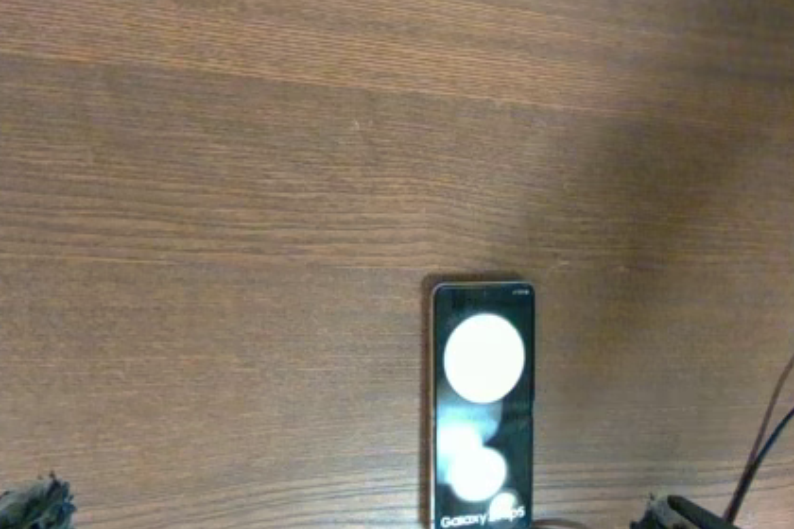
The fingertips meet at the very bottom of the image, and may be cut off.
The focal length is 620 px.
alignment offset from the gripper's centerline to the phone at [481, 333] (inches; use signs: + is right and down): 2.8, 4.4
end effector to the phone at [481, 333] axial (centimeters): 26.6
